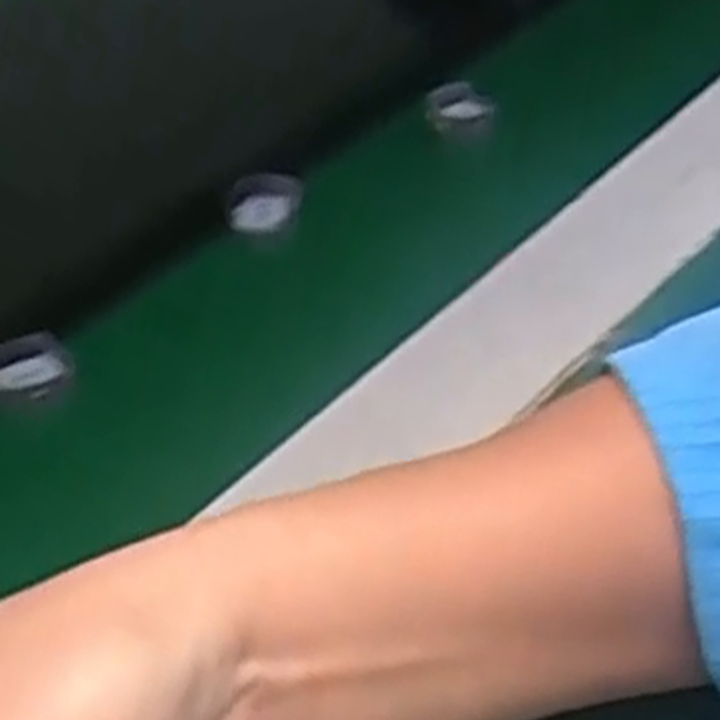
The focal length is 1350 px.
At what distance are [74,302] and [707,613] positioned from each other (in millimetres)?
882

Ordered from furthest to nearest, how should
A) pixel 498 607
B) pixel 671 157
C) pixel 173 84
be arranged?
1. pixel 173 84
2. pixel 671 157
3. pixel 498 607

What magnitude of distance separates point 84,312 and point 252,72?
9.53 inches

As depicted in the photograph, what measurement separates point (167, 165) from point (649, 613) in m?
0.818

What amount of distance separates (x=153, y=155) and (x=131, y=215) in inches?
2.15

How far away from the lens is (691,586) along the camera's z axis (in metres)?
0.281

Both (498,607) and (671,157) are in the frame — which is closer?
(498,607)

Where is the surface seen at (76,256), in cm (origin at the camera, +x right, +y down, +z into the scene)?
(-22.7, -8.3, 106.8)

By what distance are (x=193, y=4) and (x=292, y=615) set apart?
804mm

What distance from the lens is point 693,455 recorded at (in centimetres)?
28.5

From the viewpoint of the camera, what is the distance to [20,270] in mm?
1055

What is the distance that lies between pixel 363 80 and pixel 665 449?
3.239 feet

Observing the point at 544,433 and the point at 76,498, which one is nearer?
the point at 544,433

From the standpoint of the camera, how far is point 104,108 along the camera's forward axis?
98.1 cm

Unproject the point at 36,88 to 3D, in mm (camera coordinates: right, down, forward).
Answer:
(-229, -193, 947)

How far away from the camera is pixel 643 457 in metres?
0.287

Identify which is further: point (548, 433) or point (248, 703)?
point (548, 433)

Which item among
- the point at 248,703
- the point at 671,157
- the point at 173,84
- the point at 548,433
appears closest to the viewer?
the point at 248,703

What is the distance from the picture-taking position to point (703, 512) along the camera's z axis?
27.9 cm

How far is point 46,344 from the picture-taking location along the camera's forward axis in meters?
0.432

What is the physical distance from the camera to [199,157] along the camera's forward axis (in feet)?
3.506

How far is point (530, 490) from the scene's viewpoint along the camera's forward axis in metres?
0.283

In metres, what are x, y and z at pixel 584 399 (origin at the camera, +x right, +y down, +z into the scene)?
(0.050, 0.009, 0.306)
